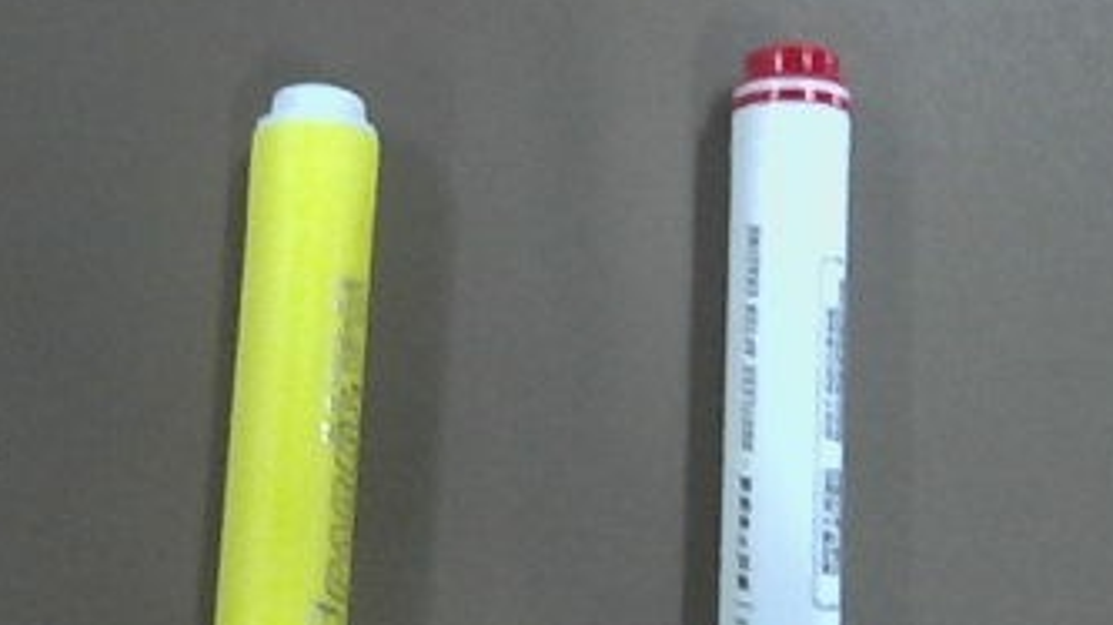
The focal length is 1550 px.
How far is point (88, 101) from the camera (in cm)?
19.3
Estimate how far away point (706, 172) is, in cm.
20.2
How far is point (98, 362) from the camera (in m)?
0.188
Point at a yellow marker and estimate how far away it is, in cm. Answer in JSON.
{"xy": [302, 553], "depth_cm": 17.6}
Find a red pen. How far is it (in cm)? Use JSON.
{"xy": [780, 519], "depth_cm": 18.2}
